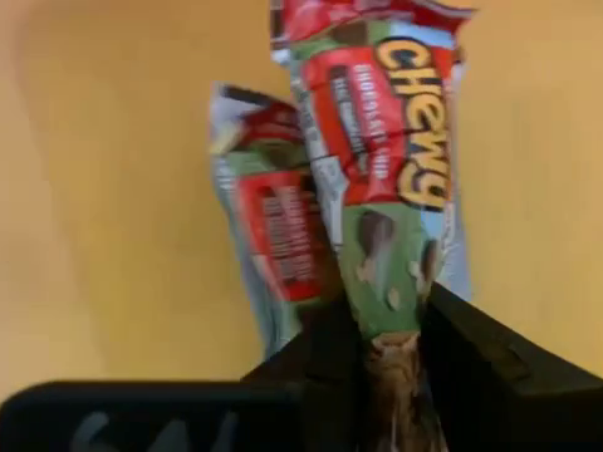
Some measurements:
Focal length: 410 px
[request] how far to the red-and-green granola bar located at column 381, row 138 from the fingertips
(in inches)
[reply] ~1.9 in
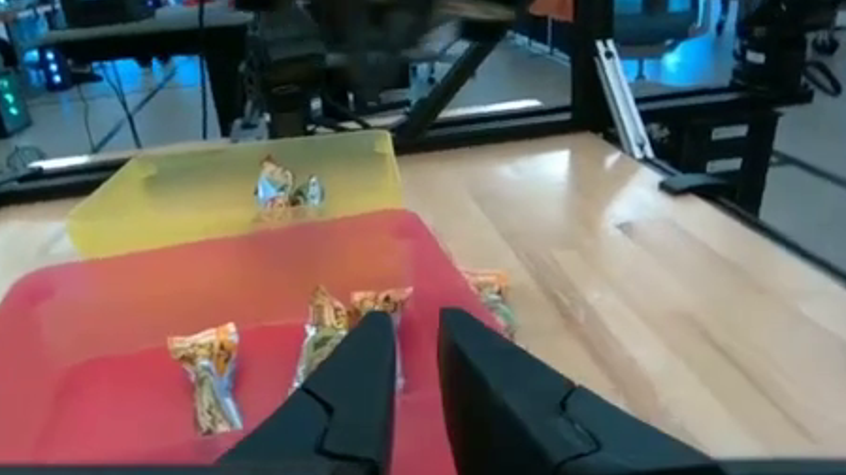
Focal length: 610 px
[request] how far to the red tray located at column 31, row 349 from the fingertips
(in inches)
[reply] ~13.1 in
